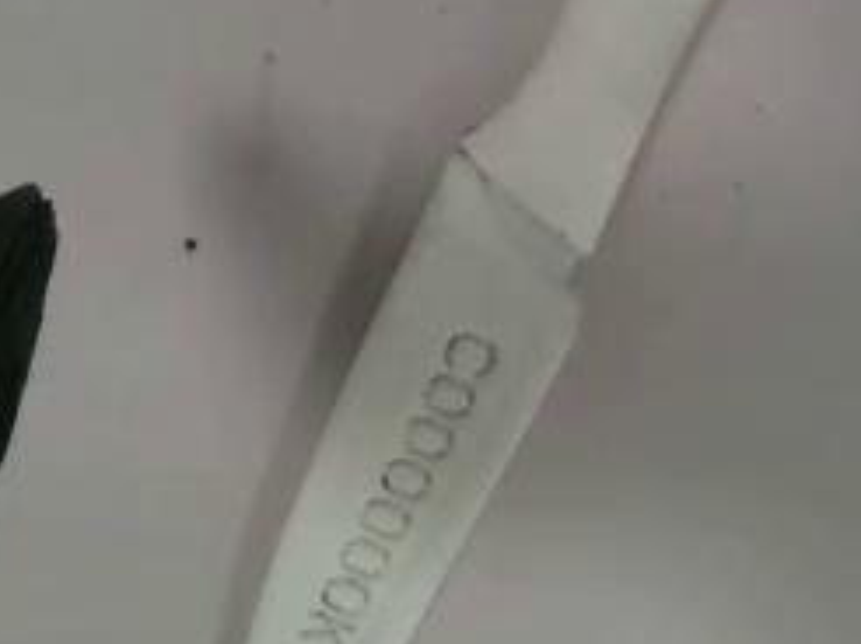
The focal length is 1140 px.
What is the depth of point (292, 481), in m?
0.185
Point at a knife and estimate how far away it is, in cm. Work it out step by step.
Position in the image: (470, 337)
Edges: (443, 175), (592, 244)
Size in pixels = √((592 - 443)² + (244 - 175)²) = 164 px
Actual size ≈ 2.5 cm
Depth = focal length · actual size / size in pixels = 1140 · 2.5 / 164 = 17.4 cm
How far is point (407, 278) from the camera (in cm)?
17.1
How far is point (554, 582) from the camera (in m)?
0.191
